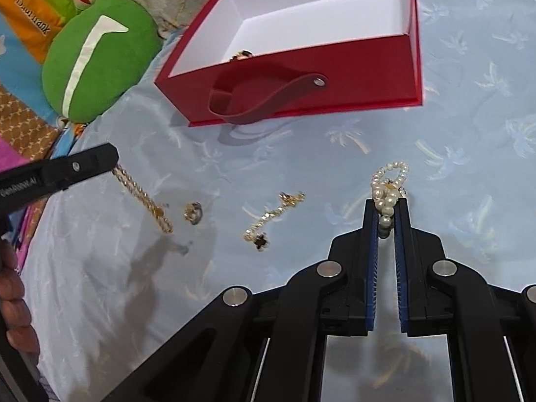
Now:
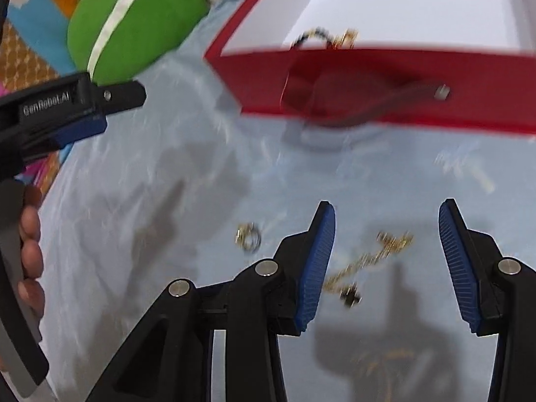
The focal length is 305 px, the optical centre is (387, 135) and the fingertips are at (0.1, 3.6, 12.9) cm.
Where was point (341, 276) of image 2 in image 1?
[255, 228]
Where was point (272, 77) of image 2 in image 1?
[201, 91]
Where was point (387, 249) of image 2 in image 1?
[286, 204]
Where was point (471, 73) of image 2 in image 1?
[334, 62]
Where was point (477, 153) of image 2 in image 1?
[359, 125]
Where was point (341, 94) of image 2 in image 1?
[249, 97]
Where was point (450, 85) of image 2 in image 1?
[324, 74]
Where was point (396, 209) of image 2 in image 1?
[295, 175]
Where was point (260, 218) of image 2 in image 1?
[201, 199]
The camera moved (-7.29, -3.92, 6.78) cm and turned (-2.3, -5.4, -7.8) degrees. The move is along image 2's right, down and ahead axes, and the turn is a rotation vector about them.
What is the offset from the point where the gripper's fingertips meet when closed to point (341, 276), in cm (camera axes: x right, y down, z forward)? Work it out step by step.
Same point in image 1: (255, 228)
Lens distortion: significant, but it mostly cancels in the depth
With the camera's turn undone = (255, 228) rotated by (2.3, 5.4, 7.8) degrees = (279, 196)
Shift in y = 196 - 276 = -80 px
Pixels from centre = 196 - 135 = 61 px
Depth = (focal length × move down - pixels from centre × move ahead) / shift = (305 × (-3.92) - 61 × 6.78) / (-80) = (-1195.6 - 413.58) / (-80) = -1609.18 / (-80) = 20.1 cm
Right of the camera ≈ -3.3 cm
Down from the camera ≈ 10.2 cm
From the fingertips = (right, down, depth) - fingertips = (-3.3, 10.2, 20.1) - (0.1, 3.6, 12.9) = (-3.4, 6.6, 7.2) cm
Between the fingers? no
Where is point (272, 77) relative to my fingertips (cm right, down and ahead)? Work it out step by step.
Same point in image 1: (201, 91)
Lens distortion: too large to triangulate
Estimated depth ≈ 26.1 cm
Right of the camera ≈ -10.5 cm
Down from the camera ≈ -5.3 cm
From the fingertips = (right, down, depth) - fingertips = (-10.5, -5.3, 26.1) - (0.1, 3.6, 12.9) = (-10.6, -8.9, 13.2) cm
Between the fingers? no
